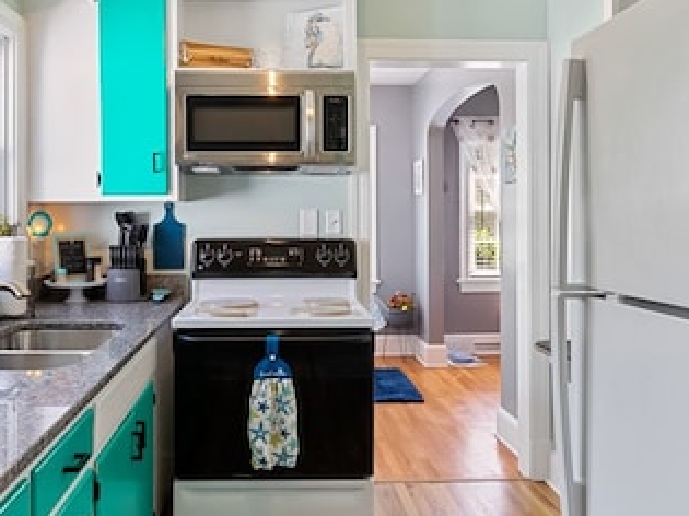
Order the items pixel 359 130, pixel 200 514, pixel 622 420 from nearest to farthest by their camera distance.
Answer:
pixel 622 420, pixel 200 514, pixel 359 130

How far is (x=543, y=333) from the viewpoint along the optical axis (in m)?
3.21

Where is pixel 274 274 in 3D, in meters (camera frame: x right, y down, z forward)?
(-0.31, 0.07, 2.86)

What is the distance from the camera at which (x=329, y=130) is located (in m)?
2.65

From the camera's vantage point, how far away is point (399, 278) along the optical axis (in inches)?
235

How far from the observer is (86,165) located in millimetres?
2708

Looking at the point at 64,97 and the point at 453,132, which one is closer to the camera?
the point at 64,97

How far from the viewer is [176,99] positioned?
260cm

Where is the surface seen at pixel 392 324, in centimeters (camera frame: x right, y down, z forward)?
(39, 56, 585)

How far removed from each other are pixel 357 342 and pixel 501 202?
5.04 feet

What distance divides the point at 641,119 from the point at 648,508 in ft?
1.99

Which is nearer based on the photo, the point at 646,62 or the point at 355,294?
the point at 646,62

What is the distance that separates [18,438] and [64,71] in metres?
2.05

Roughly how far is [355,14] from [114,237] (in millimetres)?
1439

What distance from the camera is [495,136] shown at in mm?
5753

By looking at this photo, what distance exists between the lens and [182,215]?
9.58 feet

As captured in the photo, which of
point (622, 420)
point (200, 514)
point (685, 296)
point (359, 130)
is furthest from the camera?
point (359, 130)

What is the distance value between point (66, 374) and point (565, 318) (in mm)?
1101

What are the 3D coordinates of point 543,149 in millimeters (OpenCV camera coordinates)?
(906, -507, 3135)

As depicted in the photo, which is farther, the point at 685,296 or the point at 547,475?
the point at 547,475

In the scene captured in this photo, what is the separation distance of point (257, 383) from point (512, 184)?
1.76m

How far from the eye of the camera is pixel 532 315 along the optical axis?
3205mm

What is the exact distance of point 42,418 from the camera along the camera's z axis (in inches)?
46.7
